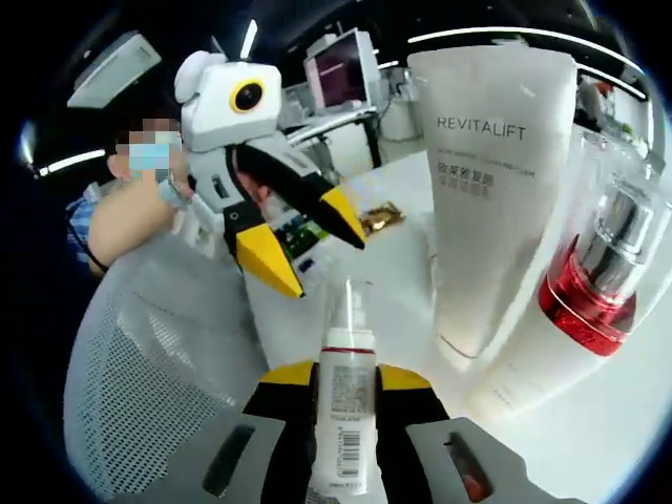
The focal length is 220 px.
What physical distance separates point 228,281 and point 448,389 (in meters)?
0.313

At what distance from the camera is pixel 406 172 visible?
1.410ft

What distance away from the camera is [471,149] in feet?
0.192

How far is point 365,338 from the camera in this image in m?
0.108

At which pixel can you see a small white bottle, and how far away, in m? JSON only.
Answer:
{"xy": [344, 420], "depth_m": 0.084}

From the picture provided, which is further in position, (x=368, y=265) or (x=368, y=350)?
(x=368, y=265)

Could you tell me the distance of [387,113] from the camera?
2.999 meters

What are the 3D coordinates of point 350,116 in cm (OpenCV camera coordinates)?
(0.3, -36.2, 46.5)

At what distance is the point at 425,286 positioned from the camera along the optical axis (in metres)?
0.213

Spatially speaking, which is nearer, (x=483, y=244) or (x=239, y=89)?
(x=483, y=244)

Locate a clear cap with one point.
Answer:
(599,272)

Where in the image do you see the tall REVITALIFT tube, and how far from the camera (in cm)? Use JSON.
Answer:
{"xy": [494, 189], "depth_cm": 5.9}

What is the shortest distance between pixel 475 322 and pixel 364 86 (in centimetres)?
58.0

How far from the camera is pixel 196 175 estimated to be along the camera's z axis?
0.120 metres

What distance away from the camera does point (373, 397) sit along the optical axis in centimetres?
9.2

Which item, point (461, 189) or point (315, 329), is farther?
point (315, 329)

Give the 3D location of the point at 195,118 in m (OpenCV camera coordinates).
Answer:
(-0.101, -0.095, 0.097)

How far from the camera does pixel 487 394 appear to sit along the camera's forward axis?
0.307ft

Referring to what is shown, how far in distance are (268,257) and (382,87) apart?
3.965 metres

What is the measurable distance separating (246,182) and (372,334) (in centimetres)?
16.4
